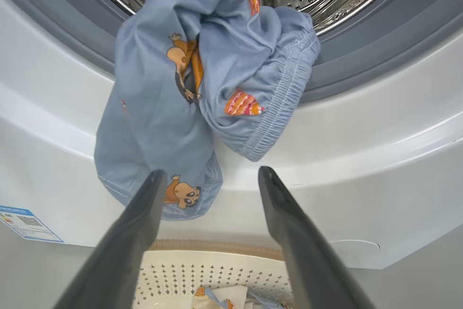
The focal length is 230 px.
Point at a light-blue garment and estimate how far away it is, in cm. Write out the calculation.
Position in the image: (258, 49)
Opposite edges: (115, 63), (278, 135)
Size in pixels = √((278 − 115)² + (135 − 63)²) = 178 px
Actual size ≈ 10.2 cm
Distance from the camera = focal length × actual size ÷ size in pixels = 230 × 10.2 ÷ 178 = 13.2 cm
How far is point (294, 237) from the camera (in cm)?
7.3
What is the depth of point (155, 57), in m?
0.125
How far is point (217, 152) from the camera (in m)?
0.210
